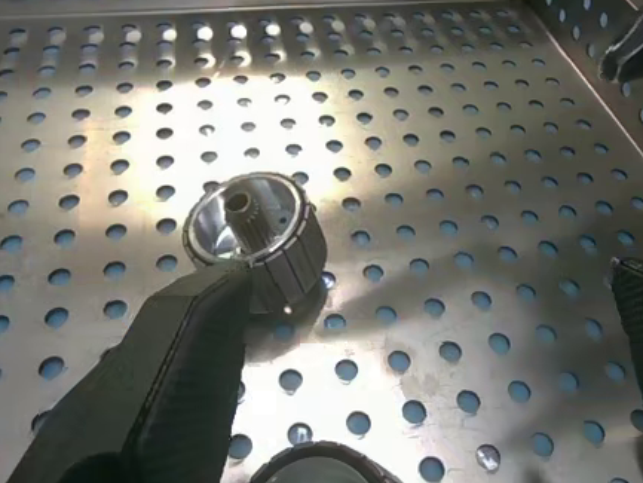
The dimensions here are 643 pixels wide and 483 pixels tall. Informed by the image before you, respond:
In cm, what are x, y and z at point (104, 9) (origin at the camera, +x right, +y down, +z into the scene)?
(-9.4, -10.1, 25.5)

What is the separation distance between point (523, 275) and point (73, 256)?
0.139m

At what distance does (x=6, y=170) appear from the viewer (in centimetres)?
20.0

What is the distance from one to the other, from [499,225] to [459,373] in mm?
59

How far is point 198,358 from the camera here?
7.7cm

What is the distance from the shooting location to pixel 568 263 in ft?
0.601

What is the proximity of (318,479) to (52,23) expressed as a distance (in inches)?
8.77

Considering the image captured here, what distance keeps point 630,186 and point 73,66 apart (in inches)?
8.67

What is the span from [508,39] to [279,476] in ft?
0.744

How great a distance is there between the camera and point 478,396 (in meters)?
0.155

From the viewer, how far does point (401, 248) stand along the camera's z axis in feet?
0.609

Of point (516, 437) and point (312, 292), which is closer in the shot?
point (516, 437)

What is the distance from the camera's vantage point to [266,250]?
152 millimetres

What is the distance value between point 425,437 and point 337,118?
0.412 ft

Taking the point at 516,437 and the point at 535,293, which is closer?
the point at 516,437

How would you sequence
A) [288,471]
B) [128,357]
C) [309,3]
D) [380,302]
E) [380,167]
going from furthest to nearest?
1. [309,3]
2. [380,167]
3. [380,302]
4. [288,471]
5. [128,357]

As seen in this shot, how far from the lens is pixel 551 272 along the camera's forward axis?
181 millimetres

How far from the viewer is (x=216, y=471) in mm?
86

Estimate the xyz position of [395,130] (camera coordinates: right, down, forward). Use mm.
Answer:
(29, -43, 221)

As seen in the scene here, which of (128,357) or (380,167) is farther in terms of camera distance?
(380,167)

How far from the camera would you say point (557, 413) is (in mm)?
151

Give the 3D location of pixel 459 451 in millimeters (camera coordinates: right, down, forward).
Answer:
(35, 54, 146)

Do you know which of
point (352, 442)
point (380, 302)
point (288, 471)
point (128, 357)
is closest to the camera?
point (128, 357)
